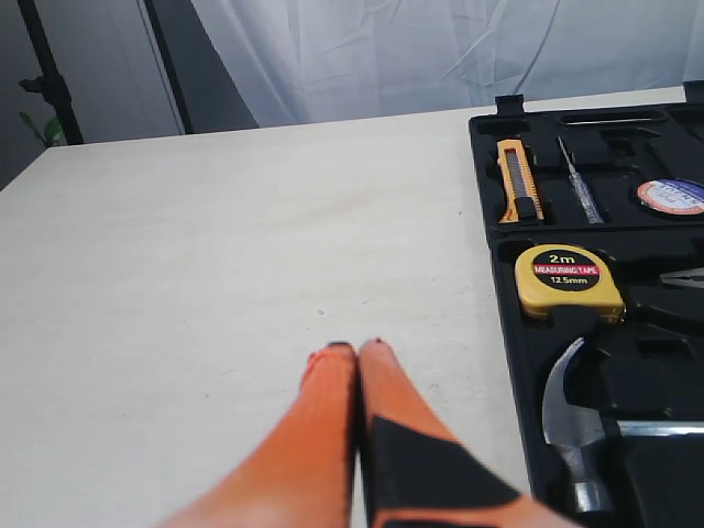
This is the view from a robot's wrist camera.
excess range of the surface at (641,53) relative to the surface at (319,257) (cm) = 32.1
line length the surface at (319,257) to the surface at (537,264) (cm) = 18.0
the surface at (26,373) depth (cm) = 37.5
far object the surface at (336,185) vs the surface at (537,264) = surface at (336,185)
the surface at (700,352) range from camera (cm) = 32.8
